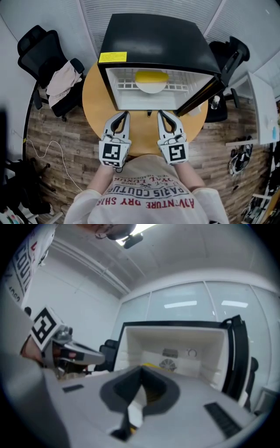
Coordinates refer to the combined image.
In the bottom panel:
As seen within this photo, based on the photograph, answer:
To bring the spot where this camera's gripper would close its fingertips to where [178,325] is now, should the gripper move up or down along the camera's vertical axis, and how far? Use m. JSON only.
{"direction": "up", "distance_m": 0.080}

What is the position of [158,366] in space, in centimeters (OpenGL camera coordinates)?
(10.0, -18.6, -35.6)

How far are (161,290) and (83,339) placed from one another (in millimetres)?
2035

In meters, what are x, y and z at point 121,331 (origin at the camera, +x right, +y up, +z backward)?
(-0.089, 0.017, -0.299)

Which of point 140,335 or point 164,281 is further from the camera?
point 164,281

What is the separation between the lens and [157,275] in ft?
4.534

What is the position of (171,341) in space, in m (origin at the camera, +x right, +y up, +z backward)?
(0.170, -0.039, -0.349)

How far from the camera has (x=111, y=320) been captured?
1841mm

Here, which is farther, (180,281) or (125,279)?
(125,279)

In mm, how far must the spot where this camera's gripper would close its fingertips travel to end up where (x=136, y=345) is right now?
264

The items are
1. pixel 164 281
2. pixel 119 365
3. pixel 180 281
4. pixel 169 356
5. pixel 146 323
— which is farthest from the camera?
pixel 164 281

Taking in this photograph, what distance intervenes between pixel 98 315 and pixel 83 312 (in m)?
0.375

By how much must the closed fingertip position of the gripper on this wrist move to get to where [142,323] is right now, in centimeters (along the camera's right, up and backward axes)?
(1.2, 9.5, -14.1)

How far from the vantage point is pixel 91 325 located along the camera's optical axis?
141.4 cm

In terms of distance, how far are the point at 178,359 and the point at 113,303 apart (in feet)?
7.249

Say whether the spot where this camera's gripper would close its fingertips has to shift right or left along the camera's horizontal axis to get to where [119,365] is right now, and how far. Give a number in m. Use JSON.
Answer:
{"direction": "left", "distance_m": 0.091}

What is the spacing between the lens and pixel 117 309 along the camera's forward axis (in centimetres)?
198.0

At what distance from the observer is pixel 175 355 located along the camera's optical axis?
1.078 feet

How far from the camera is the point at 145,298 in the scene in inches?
53.64

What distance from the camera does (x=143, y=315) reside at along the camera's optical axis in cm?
122.2

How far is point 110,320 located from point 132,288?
1.244 m

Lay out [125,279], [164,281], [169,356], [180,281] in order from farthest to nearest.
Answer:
1. [125,279]
2. [164,281]
3. [180,281]
4. [169,356]

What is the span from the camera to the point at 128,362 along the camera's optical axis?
0.316 meters

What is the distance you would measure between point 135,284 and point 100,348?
84.55 inches

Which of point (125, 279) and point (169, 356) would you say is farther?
point (125, 279)

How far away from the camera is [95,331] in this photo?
4.882 feet

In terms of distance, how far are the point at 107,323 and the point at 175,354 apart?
6.157ft
